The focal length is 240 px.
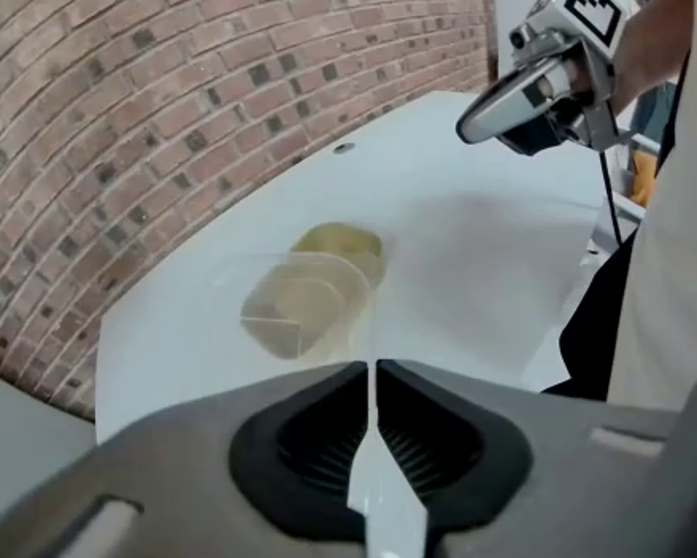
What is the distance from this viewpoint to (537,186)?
0.29m

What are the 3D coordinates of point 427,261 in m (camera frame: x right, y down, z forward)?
(0.098, -0.021, 0.284)

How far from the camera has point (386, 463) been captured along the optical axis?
0.600 ft

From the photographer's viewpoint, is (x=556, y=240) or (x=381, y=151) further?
(x=381, y=151)

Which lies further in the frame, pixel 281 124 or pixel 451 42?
pixel 451 42

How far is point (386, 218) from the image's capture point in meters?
0.35

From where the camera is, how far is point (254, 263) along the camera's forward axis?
383 mm

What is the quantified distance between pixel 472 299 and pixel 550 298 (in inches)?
3.43

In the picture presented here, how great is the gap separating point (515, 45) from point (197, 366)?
1.738 ft

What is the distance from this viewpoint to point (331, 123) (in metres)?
0.57

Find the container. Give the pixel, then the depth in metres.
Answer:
[343,245], 0.310 metres

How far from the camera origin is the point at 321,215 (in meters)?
0.40

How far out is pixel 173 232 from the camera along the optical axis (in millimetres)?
489

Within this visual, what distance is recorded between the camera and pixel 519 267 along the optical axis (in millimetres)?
237

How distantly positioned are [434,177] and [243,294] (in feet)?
1.20

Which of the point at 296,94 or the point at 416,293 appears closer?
the point at 416,293

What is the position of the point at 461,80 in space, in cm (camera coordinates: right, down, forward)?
(47.5, -85.3, 75.4)

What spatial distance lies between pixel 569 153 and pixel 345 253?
473mm
